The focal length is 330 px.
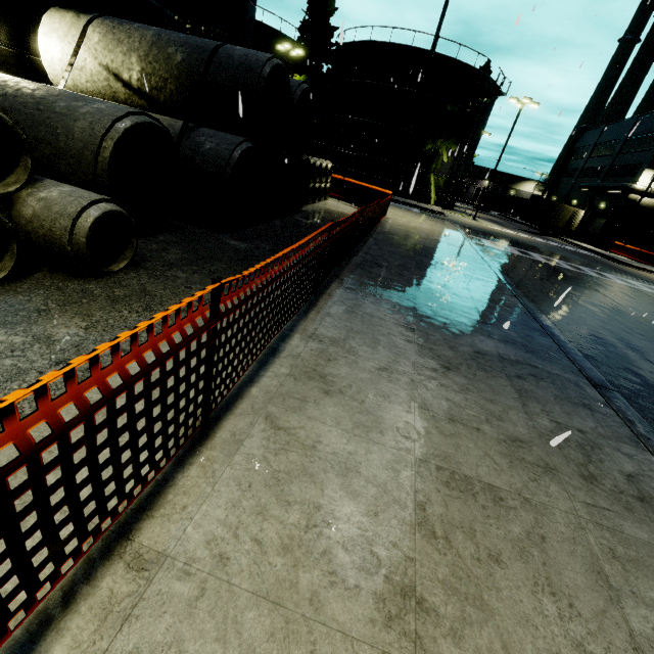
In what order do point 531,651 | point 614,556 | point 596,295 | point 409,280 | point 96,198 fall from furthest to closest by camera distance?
point 596,295
point 409,280
point 96,198
point 614,556
point 531,651

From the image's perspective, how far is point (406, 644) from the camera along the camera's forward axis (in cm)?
153

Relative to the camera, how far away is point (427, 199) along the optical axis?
3509cm

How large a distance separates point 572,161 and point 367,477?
7044 cm

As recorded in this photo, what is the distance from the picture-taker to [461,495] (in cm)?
235

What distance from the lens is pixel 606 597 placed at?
1945 millimetres

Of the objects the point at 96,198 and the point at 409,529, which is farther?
the point at 96,198

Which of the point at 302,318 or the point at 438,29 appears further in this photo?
the point at 438,29

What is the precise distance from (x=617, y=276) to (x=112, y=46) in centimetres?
2545

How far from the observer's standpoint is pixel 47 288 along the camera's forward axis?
146 inches

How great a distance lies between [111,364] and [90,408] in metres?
0.18

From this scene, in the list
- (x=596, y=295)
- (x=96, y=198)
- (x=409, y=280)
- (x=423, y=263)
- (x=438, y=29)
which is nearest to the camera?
(x=96, y=198)

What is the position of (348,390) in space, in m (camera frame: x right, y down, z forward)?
(0.21, 0.61, 3.12)

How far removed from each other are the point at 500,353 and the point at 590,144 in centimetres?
6460

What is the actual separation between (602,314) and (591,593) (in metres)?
10.4

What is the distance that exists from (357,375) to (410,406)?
1.98 feet

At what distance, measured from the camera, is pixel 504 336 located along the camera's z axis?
538 centimetres

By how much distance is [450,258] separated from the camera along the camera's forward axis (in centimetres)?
1045

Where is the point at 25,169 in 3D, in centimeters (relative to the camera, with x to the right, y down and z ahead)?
(-352, -184, 382)

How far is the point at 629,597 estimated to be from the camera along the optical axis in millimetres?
1979

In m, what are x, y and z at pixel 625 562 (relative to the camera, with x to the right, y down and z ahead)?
(2.00, 1.57, 2.18)

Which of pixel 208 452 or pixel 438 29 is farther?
pixel 438 29

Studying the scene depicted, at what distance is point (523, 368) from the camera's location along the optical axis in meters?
4.48
